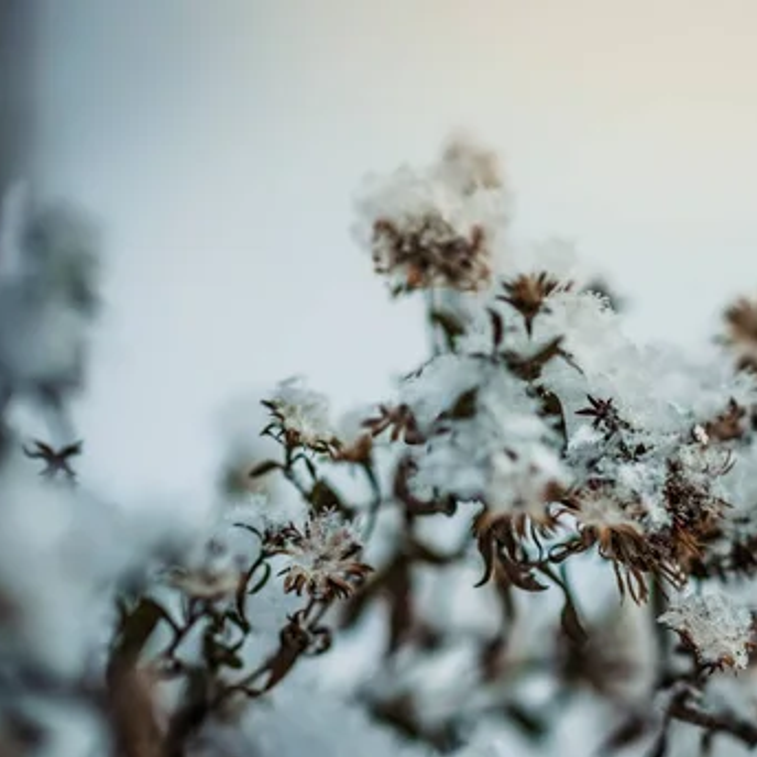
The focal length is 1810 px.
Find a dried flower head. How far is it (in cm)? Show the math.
Pixel: (617, 544)
Edges: (566, 502), (676, 584)
Size in pixels = √((676 − 566)² + (584 − 502)²) = 137 px
Real size ≈ 1.8 cm
Distance from the camera = focal length × real size ÷ size in pixels = 1810 × 1.8 ÷ 137 = 23.8 cm
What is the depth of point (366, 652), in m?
0.305
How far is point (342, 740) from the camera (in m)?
0.276
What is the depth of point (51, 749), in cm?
27.6
